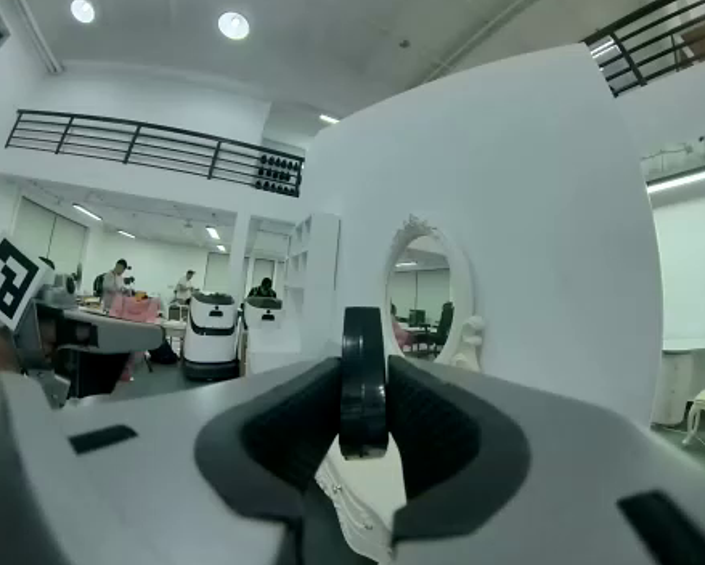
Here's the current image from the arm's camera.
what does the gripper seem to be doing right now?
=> holding a glossy black object
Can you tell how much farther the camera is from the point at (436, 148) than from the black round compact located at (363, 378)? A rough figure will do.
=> around 0.9 m
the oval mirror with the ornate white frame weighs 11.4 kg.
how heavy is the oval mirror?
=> 11.4 kg
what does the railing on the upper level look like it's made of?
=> it looks like black painted metal.
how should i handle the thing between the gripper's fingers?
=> hold it gently, don't squeeze hard
